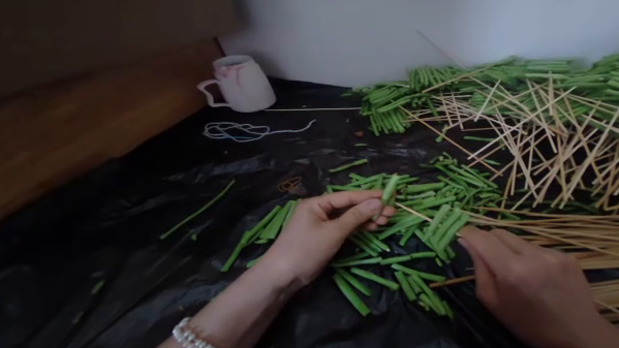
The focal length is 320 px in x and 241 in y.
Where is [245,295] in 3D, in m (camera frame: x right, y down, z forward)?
(-0.043, 0.116, 0.272)

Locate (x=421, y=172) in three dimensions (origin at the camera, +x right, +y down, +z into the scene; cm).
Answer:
(14.8, -0.1, 41.4)

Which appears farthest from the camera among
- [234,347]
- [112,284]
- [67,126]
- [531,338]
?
[67,126]

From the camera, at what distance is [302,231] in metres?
0.29

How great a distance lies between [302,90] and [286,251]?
1.605 feet

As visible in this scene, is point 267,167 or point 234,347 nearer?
point 234,347

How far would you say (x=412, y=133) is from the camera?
0.49 meters

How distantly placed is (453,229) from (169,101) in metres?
0.54

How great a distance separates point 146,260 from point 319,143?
0.28 metres

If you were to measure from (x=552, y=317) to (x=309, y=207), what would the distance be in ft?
0.69

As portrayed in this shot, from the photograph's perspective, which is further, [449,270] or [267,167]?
[267,167]

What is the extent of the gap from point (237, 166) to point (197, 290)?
219mm

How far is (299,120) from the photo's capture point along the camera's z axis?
0.60m

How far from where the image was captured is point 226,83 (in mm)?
593

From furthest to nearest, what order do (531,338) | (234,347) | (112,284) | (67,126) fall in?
(67,126), (112,284), (234,347), (531,338)

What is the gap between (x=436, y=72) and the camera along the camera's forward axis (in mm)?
490

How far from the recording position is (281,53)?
0.63 metres

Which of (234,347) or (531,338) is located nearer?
(531,338)

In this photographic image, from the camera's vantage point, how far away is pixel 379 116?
0.52 m

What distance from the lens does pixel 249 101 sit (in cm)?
62.4

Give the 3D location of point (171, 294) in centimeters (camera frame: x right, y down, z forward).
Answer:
(-12.2, 14.6, 36.5)

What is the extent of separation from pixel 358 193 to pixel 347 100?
0.36m

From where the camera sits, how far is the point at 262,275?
277mm
